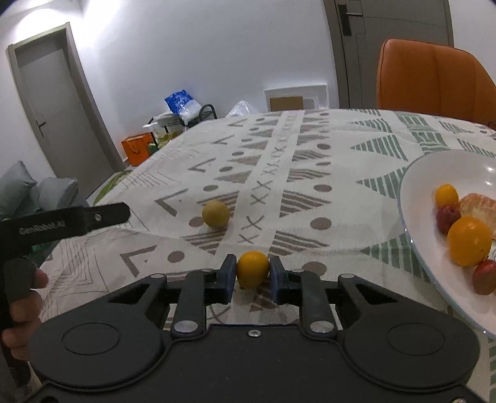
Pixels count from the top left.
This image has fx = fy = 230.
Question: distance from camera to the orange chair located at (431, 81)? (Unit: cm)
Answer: It's 45.5 cm away.

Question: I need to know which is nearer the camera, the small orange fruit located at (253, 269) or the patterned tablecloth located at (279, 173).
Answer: The small orange fruit.

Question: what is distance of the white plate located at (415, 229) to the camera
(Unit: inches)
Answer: The camera is 5.1 in from the white plate located at (415, 229).

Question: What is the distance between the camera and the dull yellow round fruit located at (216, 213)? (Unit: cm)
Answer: 21.4 cm from the camera.

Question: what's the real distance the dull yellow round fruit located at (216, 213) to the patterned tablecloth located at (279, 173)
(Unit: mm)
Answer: Around 92 mm.

